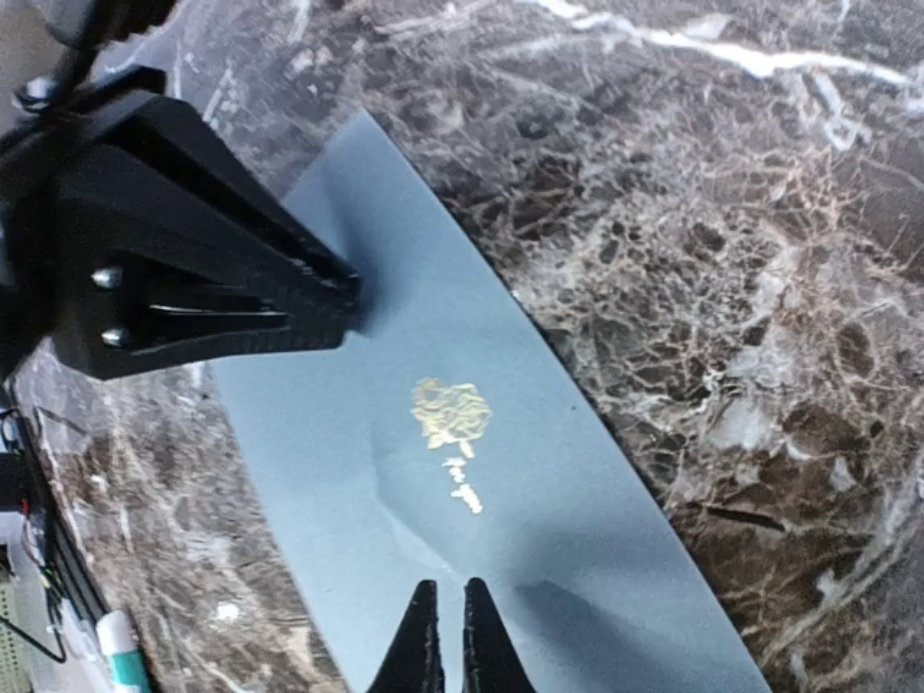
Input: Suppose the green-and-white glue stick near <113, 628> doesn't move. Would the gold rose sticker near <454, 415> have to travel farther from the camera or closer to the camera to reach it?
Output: Farther.
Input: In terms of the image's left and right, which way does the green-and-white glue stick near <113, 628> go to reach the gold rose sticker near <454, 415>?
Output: Right.
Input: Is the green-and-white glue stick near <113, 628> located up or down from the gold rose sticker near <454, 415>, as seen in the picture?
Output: Down.
